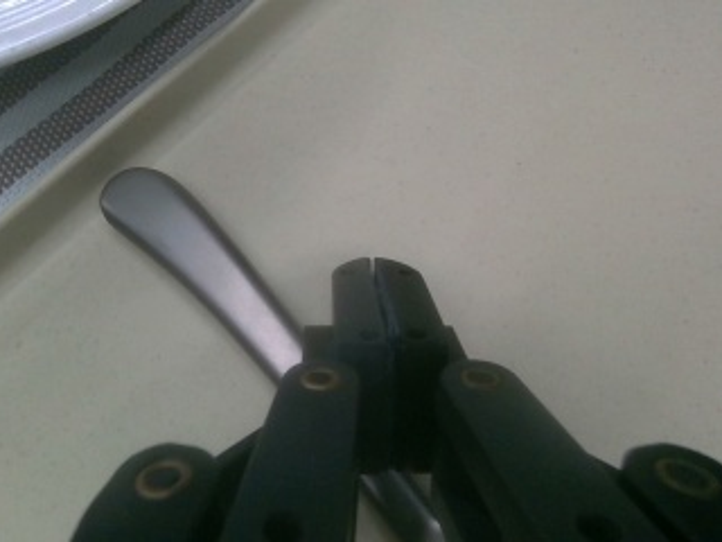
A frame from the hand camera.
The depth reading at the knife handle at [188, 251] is 0.11 m.
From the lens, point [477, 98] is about 0.14 m away.
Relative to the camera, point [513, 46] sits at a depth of 0.14 m.
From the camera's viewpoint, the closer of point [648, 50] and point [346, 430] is point [346, 430].
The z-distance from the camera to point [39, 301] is 0.11 m.
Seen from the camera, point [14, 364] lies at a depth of 0.11 m.
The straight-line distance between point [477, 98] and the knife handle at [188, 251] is 0.09 m.
